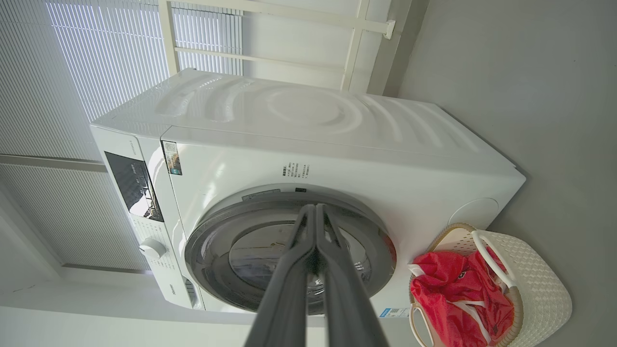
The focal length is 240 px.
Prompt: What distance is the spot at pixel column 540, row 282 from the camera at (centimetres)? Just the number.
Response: 35.1

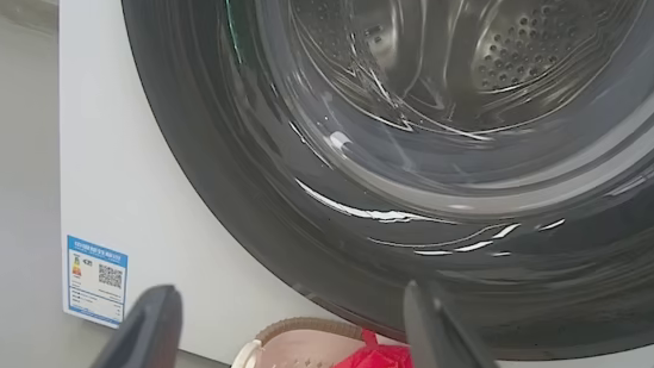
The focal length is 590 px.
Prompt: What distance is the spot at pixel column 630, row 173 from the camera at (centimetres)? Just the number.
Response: 43.2

